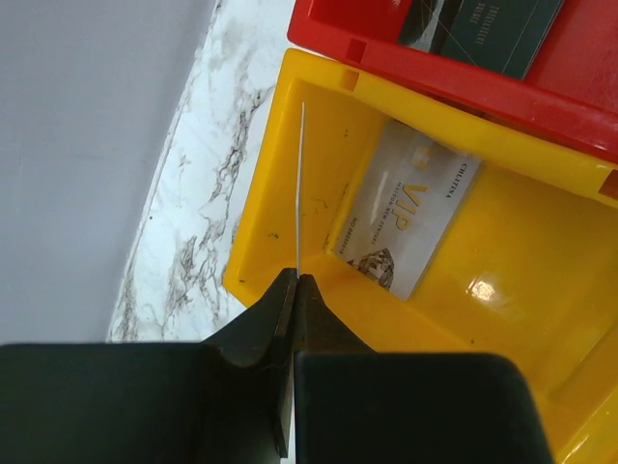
Input: Pushing the thin pale card at (298, 201) over toward the dark card at (483, 29): right or left, camera view?
Output: right
Input: If the gripper is at the image centre, which way, left or right, must it move in the image to reach the dark card at (483, 29)?
Output: right
Input: If this photo were flipped upside down, would the dark card at (483, 29) appear above the thin pale card at (298, 201)?
Output: no
